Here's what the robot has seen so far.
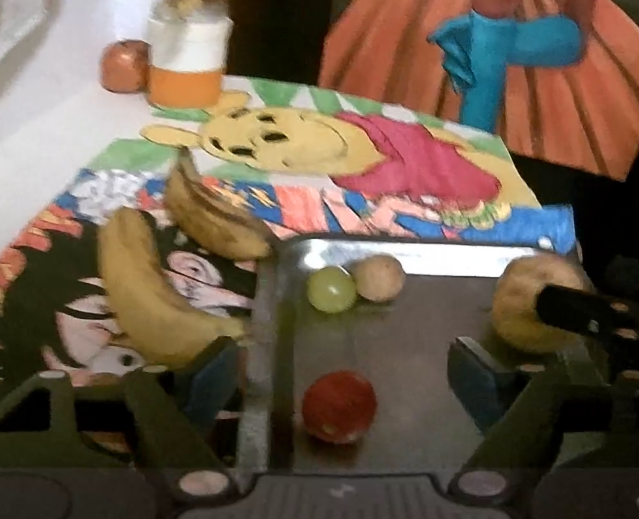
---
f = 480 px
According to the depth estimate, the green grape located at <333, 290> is 24.8cm from the camera.
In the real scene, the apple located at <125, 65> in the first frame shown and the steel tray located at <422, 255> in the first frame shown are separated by 37.6cm, point to point.
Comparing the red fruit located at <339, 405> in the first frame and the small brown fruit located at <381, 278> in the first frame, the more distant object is the small brown fruit.
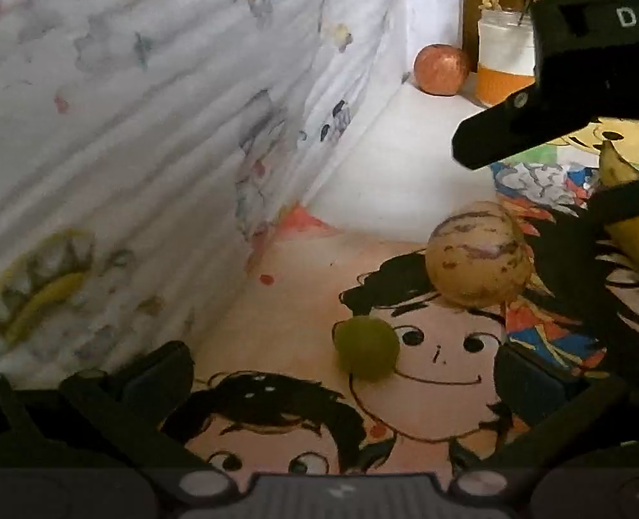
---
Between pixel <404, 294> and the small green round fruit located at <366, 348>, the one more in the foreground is the small green round fruit located at <366, 348>.
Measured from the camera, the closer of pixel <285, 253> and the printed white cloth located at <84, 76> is the printed white cloth located at <84, 76>.
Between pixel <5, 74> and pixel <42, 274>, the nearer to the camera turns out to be pixel <5, 74>.
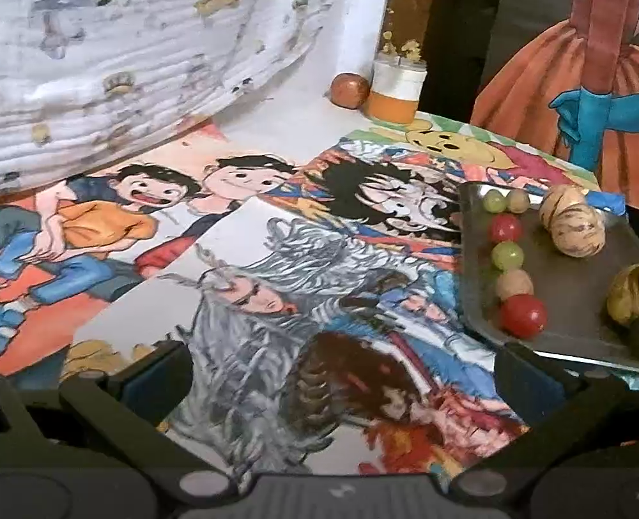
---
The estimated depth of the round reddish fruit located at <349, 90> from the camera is 73.8cm.
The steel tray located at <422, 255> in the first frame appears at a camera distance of 28.8cm.
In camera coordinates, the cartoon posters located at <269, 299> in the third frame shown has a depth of 28.1cm.
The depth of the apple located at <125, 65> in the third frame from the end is 44.8cm.
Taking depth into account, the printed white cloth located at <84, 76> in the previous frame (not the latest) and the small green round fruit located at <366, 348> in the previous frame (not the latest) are 14.0cm apart.
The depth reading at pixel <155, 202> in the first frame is 31.2cm.
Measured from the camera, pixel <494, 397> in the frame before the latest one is 17.7cm away.
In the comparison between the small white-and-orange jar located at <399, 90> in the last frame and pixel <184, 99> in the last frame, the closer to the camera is pixel <184, 99> in the last frame.
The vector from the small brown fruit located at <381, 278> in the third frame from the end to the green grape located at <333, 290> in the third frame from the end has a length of 2.7cm.
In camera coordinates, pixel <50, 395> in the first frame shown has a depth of 8.3cm.
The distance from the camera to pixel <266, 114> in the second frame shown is 18.1cm.
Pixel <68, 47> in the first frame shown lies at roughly 41.7cm from the camera.
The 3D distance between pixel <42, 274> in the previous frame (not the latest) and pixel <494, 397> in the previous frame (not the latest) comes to 16.4cm.
